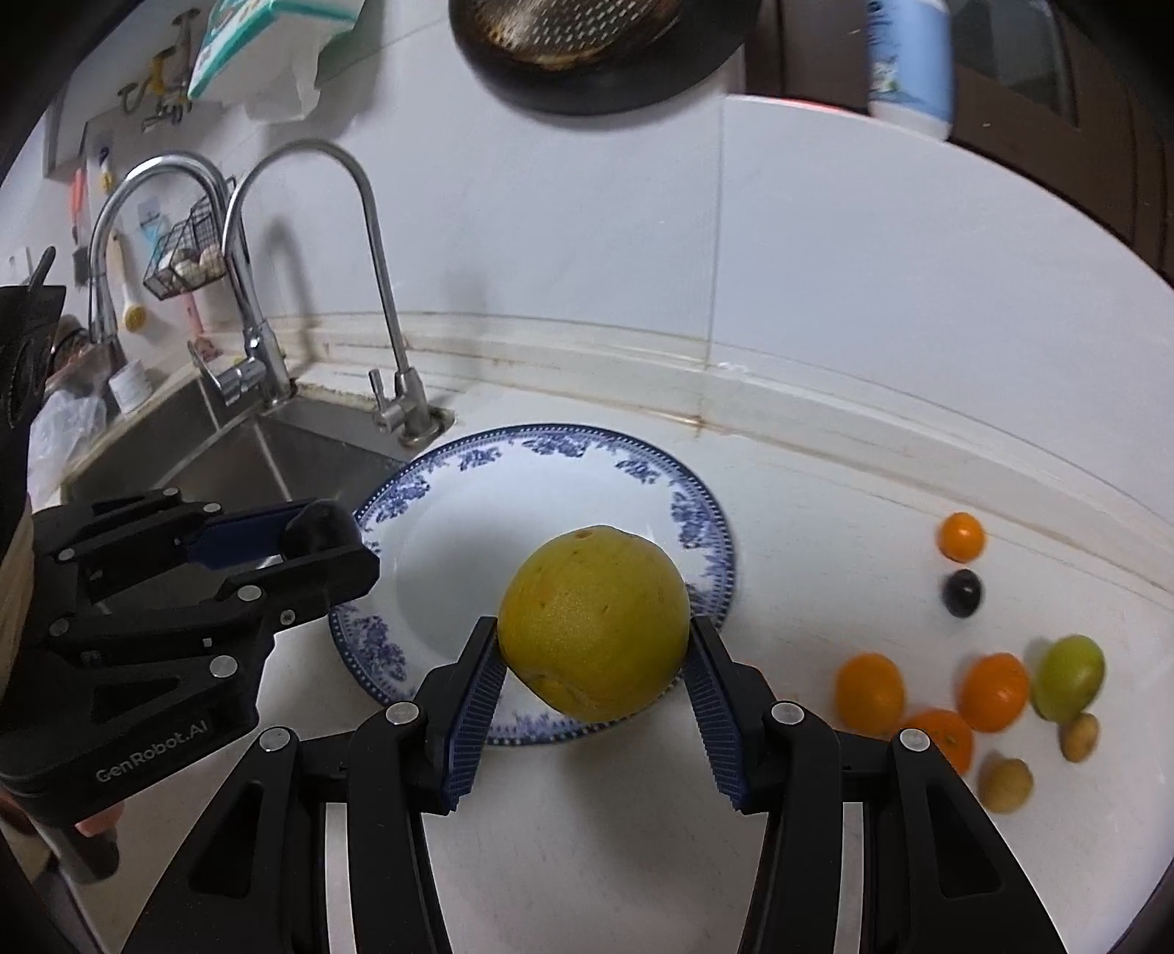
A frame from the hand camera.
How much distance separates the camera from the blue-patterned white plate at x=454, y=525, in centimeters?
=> About 25.6 centimeters
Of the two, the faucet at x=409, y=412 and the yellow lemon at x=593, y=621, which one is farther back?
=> The faucet
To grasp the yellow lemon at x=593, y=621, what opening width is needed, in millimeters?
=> About 46 millimeters
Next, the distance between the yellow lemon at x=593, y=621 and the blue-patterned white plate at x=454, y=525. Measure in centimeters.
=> About 18.0 centimeters
